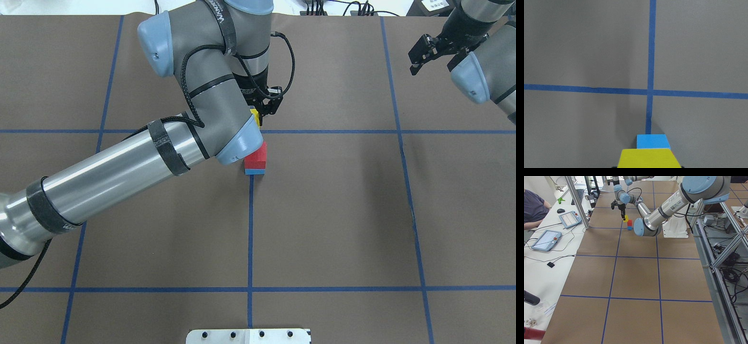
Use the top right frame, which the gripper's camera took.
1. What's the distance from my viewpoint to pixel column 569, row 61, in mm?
280
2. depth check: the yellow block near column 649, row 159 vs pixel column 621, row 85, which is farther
pixel column 621, row 85
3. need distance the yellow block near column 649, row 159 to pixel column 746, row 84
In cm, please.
22.7
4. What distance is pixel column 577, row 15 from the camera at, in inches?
10.7
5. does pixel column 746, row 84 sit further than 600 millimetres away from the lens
No.
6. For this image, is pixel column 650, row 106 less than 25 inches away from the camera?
Yes.
